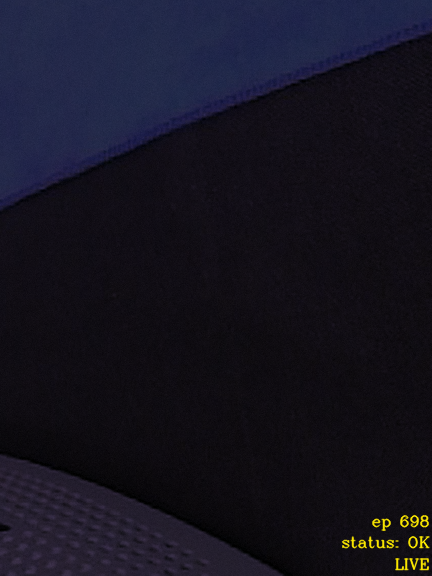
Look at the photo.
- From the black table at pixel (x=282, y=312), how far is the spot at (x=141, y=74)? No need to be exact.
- 4 inches
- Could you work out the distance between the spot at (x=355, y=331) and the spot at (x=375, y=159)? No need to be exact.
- 2 inches
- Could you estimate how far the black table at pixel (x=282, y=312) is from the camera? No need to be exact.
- 16 inches
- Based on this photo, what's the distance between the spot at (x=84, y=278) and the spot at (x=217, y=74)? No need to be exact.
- 4 inches
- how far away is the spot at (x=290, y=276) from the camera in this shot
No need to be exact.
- 16 inches
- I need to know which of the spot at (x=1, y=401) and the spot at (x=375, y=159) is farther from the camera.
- the spot at (x=1, y=401)
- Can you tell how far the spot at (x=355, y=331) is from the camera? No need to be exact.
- 15 inches
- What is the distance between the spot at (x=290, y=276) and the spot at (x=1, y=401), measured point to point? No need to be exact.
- 7 inches
